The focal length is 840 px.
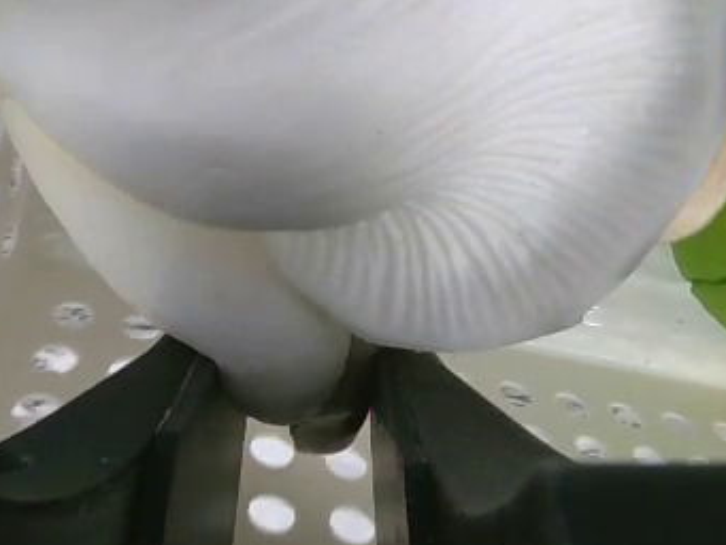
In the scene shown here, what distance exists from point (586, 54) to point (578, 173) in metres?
0.013

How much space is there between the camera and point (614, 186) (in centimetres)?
9.0

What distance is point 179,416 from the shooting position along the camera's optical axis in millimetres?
90

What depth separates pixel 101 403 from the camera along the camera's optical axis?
9.2 cm

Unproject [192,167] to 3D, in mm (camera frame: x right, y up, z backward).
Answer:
(-18, 11, -89)

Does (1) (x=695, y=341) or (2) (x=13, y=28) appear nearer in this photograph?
(2) (x=13, y=28)

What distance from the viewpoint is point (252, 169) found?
88mm

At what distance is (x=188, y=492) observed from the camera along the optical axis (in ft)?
0.295

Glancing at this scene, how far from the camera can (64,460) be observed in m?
0.075

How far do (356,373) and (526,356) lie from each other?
116mm

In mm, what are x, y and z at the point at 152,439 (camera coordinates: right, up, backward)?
(-21, -16, -83)

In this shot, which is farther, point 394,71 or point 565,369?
point 565,369

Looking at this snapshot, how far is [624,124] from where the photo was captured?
0.282 feet

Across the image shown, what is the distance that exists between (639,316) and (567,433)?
0.036 meters

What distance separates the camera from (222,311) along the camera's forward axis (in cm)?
10.5

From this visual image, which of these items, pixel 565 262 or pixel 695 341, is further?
pixel 695 341

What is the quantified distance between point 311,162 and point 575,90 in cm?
2.8

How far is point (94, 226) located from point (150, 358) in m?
0.019

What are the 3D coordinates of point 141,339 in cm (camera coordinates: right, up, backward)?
(-5.0, -1.5, -18.8)

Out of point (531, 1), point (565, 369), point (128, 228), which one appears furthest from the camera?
point (565, 369)

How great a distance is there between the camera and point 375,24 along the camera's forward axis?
0.082 metres

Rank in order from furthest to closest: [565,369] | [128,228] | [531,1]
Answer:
[565,369] > [128,228] > [531,1]
